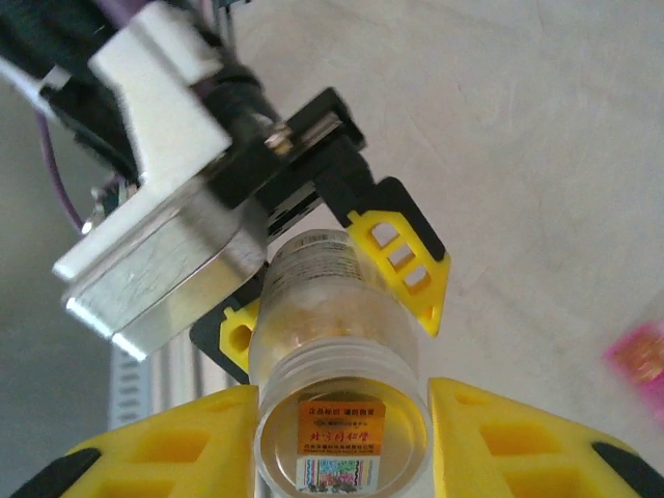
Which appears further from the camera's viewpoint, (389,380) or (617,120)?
(617,120)

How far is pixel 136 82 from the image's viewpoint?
8.0 centimetres

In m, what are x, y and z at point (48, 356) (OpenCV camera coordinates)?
(-0.269, 0.102, 0.389)

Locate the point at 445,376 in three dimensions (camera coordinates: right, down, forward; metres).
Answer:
(0.087, 0.093, 0.299)

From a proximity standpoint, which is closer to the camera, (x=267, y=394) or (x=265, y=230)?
(x=267, y=394)

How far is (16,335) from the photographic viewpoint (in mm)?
406

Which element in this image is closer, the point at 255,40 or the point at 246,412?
the point at 246,412

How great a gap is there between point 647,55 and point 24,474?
65.2 centimetres

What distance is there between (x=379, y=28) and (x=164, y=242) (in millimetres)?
438

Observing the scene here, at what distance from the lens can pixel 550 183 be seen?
33.2cm

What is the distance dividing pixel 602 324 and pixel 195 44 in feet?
1.039

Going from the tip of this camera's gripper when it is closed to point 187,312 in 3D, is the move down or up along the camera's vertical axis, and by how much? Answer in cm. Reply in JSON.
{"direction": "up", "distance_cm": 2.1}

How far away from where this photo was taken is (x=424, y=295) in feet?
0.516

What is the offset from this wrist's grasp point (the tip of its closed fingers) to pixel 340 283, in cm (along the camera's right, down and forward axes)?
(0.2, -2.6, 1.9)

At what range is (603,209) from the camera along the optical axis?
315mm

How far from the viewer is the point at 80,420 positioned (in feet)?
1.175

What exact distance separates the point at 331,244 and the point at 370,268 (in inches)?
0.61

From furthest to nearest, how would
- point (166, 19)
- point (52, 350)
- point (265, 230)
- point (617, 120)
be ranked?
point (52, 350), point (617, 120), point (265, 230), point (166, 19)

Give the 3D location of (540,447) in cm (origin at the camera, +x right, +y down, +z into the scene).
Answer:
(3.4, 3.1, 6.4)

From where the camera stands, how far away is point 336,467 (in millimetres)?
84

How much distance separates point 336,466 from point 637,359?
26.5cm

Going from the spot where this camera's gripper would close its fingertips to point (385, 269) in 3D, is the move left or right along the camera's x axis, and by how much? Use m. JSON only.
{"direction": "right", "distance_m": 0.020}

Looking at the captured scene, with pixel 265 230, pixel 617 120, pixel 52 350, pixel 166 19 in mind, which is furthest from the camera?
pixel 52 350

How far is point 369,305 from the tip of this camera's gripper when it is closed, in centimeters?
2.7

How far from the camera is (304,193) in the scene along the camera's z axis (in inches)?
6.08

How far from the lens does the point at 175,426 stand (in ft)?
0.229
